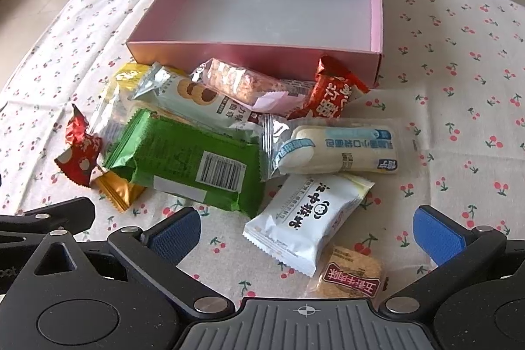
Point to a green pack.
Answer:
188,161
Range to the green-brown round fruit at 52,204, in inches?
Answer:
I can't spot any green-brown round fruit.
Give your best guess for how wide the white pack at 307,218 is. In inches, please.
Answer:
Somewhere near 2.0 inches.
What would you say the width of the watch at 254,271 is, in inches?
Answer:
I don't see the watch anywhere in the frame.
